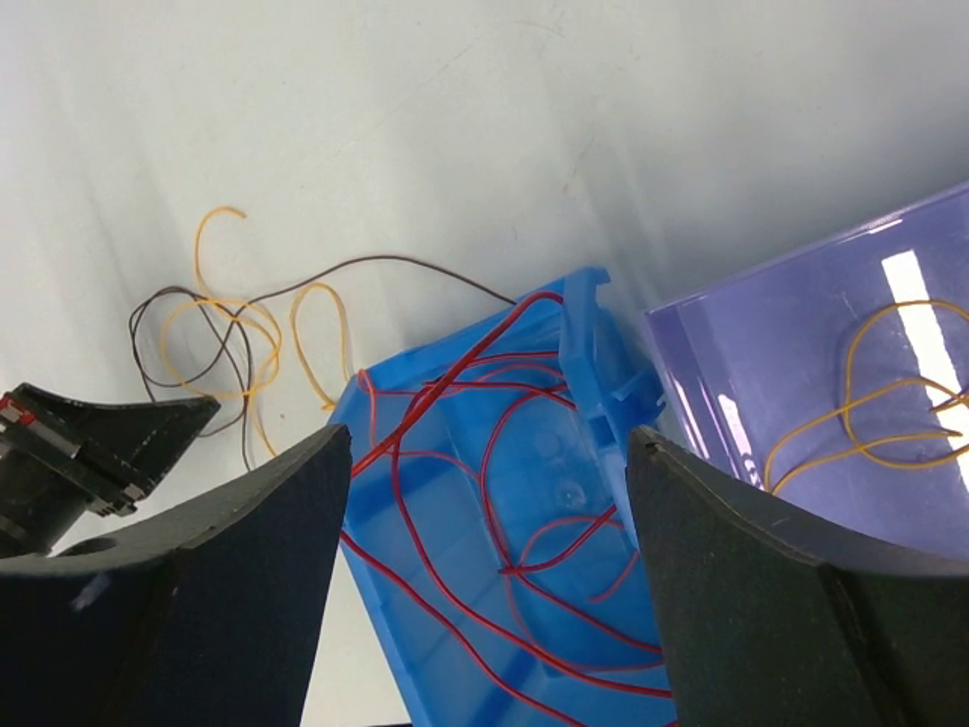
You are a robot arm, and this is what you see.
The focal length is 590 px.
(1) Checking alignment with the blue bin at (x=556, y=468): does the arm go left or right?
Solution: Pretty sure it's right.
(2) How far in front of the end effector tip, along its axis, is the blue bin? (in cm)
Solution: The blue bin: 9.4 cm.
